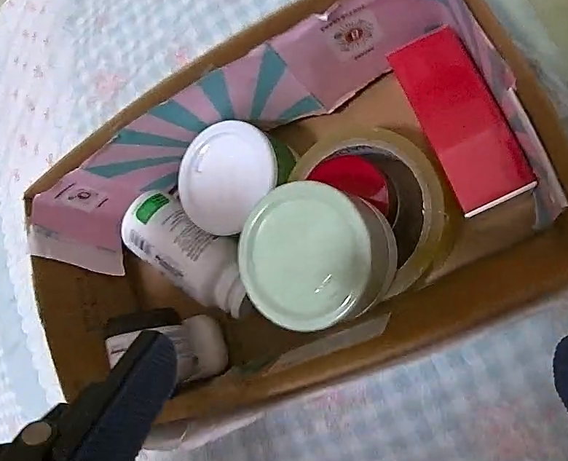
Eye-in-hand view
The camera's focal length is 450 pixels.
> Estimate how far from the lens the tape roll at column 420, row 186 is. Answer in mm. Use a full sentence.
The scene depth at the tape roll at column 420, row 186 is 226 millimeters.
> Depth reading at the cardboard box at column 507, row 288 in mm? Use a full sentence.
The cardboard box at column 507, row 288 is at a depth of 156 millimeters.
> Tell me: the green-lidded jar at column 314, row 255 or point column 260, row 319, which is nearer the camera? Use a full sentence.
Of the green-lidded jar at column 314, row 255 and point column 260, row 319, the shallower in depth is the green-lidded jar at column 314, row 255.
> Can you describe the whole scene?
An open box partly lined with pink and teal patterned paper sits on a pale checked cloth with a floral pattern. Inside are containers with pale lids, a white bottle lying on its side, tape and a red carton. Dark gripper parts show at the edges of the view.
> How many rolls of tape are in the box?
There is one roll of tape.
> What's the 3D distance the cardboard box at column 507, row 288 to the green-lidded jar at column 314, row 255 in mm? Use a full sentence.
The green-lidded jar at column 314, row 255 lies at a distance from the cardboard box at column 507, row 288 of about 84 millimeters.
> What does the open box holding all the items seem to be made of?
Brown cardboard
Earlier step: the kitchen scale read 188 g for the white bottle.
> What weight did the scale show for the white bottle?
188 g
